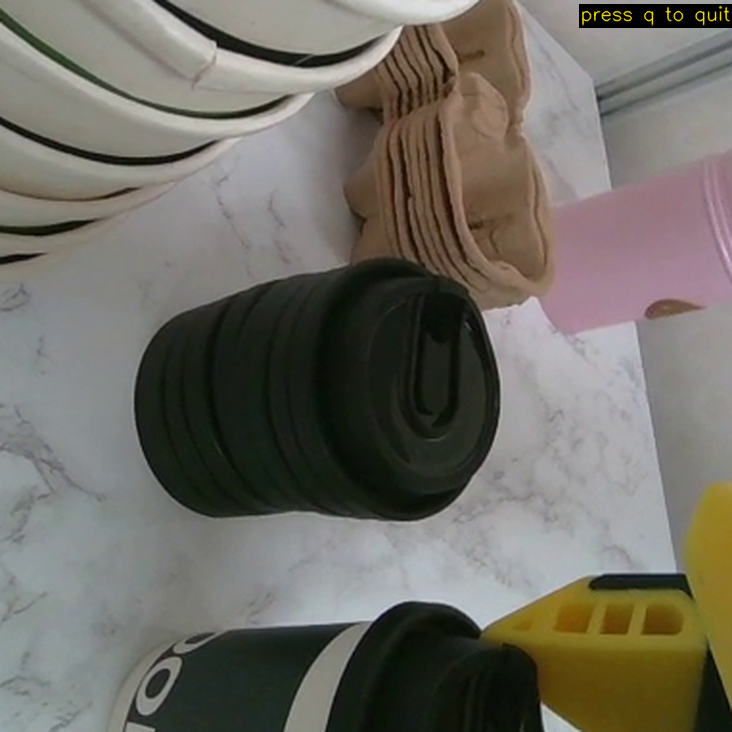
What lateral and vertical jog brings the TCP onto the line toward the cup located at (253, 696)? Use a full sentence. For the TCP to aim directly at the cup located at (253, 696), the required in-plane correction is 17 millimeters left and 132 millimeters down.
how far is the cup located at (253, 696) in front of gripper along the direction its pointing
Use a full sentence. For the fingertips to be even with the cup located at (253, 696), the arm must advance 56 millimeters.
